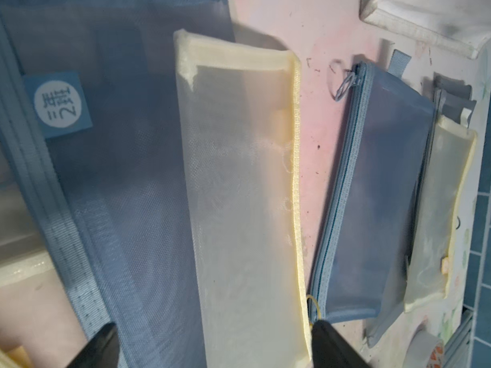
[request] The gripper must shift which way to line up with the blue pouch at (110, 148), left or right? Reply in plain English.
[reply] Left, no doubt.
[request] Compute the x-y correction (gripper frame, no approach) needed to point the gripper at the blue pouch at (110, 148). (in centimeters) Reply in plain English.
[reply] Go 4.9cm left and 4.1cm up.
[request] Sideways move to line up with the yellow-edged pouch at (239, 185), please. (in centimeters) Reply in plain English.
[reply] Roughly 1.5cm right for the yellow-edged pouch at (239, 185).
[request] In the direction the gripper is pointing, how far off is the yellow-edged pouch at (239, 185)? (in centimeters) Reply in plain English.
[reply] 8.7cm along the approach axis.
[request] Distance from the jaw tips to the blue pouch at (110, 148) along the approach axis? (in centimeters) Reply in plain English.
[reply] 5.3cm more.
